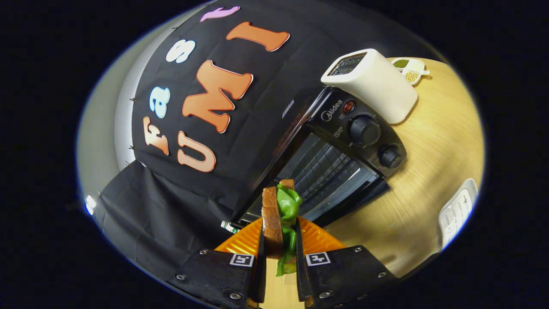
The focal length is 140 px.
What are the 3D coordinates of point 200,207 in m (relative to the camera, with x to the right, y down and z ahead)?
(-0.578, 0.394, 0.861)

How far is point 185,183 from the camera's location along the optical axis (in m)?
0.87

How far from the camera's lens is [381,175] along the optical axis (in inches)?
6.94

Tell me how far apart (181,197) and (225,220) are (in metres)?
0.38

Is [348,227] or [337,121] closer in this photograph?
[337,121]

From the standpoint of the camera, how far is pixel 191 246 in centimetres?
61.8

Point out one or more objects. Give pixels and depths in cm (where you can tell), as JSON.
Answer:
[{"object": "orange plate", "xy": [320, 240], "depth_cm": 8.5}, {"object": "wooden table", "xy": [429, 141]}, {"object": "toaster oven", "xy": [330, 167]}, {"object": "white toaster", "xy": [372, 83], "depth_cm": 14.7}, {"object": "sandwich", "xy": [281, 219]}]

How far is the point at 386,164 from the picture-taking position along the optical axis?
14.8 cm

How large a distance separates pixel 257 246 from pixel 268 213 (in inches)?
1.47

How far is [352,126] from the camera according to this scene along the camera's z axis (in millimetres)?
131

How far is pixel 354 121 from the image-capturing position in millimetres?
127

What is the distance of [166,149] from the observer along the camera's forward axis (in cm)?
71.1

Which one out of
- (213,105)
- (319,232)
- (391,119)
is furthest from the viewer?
(213,105)

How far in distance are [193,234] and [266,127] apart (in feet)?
2.93

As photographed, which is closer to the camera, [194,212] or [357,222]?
[357,222]

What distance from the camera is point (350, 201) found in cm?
22.4

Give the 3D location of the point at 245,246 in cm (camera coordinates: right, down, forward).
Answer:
(-2.4, 7.0, 7.8)

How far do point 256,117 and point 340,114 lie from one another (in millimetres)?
499
